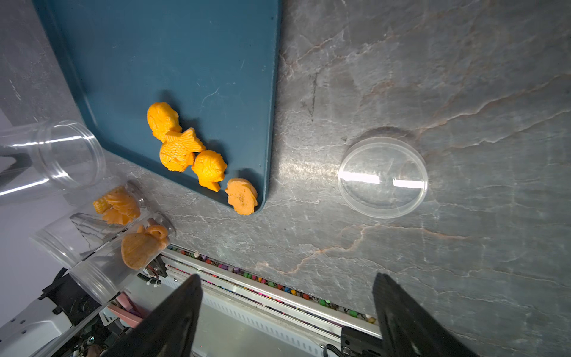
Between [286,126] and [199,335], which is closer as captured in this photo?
[286,126]

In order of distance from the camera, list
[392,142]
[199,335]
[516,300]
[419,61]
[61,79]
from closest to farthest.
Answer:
1. [419,61]
2. [392,142]
3. [516,300]
4. [61,79]
5. [199,335]

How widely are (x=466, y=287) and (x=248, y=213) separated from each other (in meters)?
0.22

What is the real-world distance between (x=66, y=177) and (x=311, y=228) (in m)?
0.28

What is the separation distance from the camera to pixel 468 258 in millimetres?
169

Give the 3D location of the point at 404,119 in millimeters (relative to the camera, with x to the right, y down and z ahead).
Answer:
(83, -36, 143)

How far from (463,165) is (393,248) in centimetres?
9.3

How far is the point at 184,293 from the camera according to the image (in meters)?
0.09

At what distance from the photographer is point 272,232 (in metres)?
0.26

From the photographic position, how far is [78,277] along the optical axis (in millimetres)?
273

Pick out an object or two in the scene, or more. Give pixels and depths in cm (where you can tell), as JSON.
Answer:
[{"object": "clear lid", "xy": [383, 177]}, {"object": "clear jar", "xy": [53, 157]}, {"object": "teal tray", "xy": [170, 46], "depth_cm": 19.2}]

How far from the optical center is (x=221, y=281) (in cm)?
38.9

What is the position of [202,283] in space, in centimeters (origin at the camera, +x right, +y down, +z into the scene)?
(-18.1, 21.8, 42.8)

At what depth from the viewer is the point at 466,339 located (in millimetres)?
208

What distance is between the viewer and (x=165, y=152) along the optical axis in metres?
0.22

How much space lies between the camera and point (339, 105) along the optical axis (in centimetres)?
15.6

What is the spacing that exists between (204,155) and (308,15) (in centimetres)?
15.5

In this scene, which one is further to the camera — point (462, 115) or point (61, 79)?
point (61, 79)
